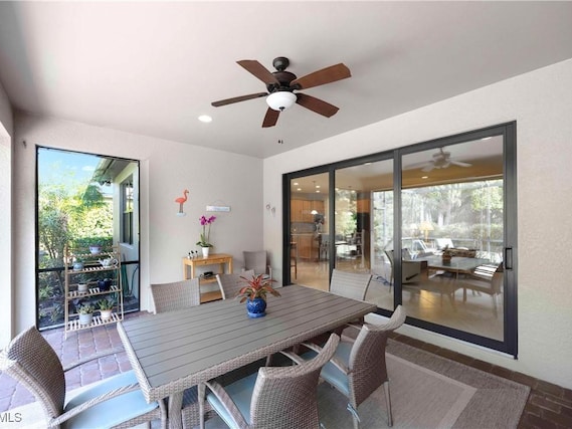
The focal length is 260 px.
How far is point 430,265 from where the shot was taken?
3.45m

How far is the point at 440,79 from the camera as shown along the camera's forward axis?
258 cm

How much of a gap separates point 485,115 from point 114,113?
4.20 m

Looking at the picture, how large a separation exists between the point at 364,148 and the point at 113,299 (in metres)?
4.30

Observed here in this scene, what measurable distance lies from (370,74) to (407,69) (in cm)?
32

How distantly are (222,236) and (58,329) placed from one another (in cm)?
268

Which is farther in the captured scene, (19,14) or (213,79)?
(213,79)

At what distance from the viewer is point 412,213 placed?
3.46 meters

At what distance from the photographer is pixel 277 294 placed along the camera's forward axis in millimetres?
2136

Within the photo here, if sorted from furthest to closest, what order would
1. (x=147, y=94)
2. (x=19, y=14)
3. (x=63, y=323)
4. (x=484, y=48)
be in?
(x=63, y=323), (x=147, y=94), (x=484, y=48), (x=19, y=14)

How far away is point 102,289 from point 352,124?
13.7ft

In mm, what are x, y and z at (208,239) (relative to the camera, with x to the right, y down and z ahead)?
(-1455, 469, 4748)

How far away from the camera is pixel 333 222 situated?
14.7 ft

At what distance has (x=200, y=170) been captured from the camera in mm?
4625

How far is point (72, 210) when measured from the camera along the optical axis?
3459 millimetres

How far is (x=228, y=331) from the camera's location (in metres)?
1.79

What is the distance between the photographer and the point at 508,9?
68.7 inches

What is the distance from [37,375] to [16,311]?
110 inches

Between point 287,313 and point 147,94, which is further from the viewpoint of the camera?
point 147,94

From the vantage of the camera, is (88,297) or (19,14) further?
(88,297)

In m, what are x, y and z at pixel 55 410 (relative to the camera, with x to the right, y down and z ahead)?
(-1.15, 0.98, 1.23)

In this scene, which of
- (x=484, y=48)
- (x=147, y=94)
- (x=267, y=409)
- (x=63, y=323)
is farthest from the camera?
(x=63, y=323)

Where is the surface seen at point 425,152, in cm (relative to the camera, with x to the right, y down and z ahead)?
(174, -78, 332)
